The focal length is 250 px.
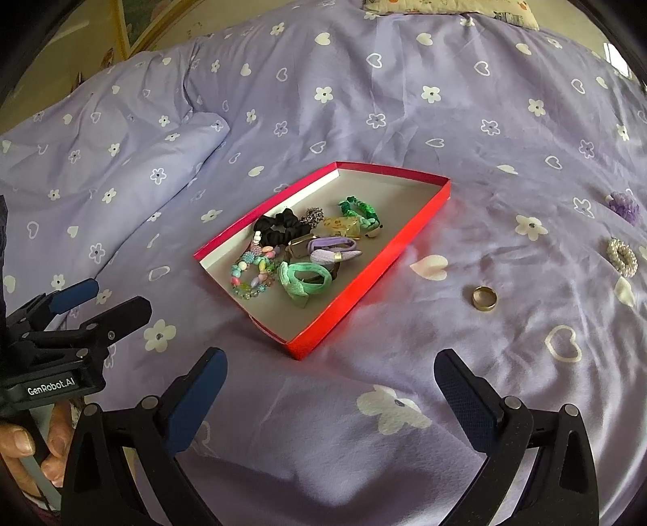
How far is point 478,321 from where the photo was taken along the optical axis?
164mm

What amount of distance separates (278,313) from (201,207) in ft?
1.158

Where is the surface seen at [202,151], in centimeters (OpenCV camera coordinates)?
(-35.8, -35.6, 57.5)

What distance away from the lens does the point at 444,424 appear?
117mm

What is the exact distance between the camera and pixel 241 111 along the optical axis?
22.54 inches

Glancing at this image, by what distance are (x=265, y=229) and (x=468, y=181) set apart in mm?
292

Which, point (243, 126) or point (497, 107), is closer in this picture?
point (497, 107)

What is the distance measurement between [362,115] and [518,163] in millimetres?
331

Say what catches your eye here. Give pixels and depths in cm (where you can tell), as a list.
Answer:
- bead bracelet (252, 275)
- shallow red tray (381, 259): 21.1 cm
- gold ring (485, 298)
- pearl scrunchie (622, 257)
- mint hair tie (306, 279)

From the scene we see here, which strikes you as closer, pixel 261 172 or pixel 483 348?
pixel 483 348

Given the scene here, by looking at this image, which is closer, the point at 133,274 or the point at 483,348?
the point at 483,348

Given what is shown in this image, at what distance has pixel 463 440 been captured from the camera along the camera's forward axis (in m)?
0.105

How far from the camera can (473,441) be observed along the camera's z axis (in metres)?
0.064

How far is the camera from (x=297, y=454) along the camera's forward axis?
0.105 meters

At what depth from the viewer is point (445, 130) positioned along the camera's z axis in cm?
39.0

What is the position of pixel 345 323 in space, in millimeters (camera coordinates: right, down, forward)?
(13, 35, 193)

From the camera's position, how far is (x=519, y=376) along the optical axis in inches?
4.69

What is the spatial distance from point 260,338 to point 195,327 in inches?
3.26
